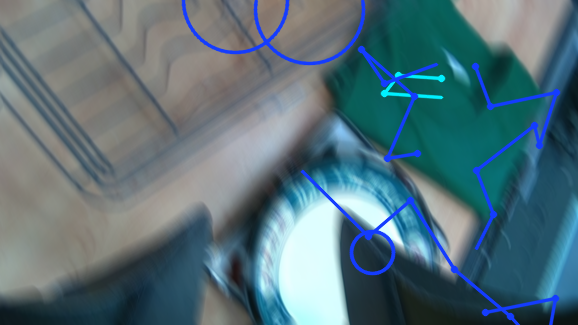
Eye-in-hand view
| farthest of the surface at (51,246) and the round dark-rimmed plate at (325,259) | round dark-rimmed plate at (325,259) |
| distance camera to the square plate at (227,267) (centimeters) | 33.4 |
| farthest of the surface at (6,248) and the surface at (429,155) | surface at (429,155) |
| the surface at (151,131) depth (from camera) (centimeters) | 33.4 |
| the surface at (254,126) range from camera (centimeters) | 37.3 |
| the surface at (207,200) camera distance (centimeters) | 34.9 |
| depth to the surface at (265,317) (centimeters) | 31.5 |
